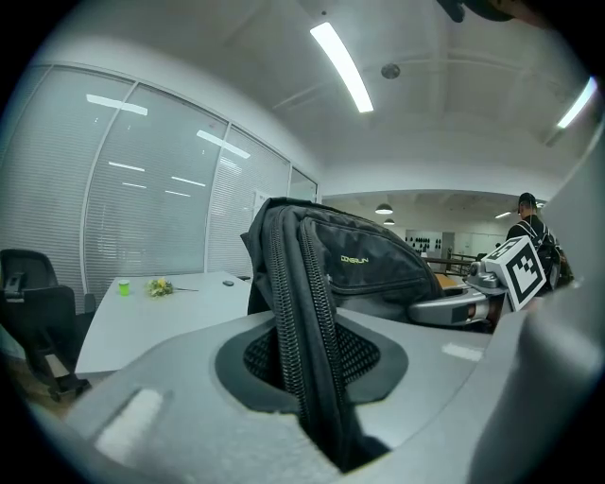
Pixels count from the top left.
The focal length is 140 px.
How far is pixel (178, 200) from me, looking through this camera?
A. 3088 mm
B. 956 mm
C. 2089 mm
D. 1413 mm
B.
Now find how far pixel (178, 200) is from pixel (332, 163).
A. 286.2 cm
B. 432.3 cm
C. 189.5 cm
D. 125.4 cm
A.
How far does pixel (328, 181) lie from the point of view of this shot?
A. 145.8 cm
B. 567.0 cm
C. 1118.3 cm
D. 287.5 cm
D.
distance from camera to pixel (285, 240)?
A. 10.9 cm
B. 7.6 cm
A.
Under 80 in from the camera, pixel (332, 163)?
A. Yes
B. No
B.
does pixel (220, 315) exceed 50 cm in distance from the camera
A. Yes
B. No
A.
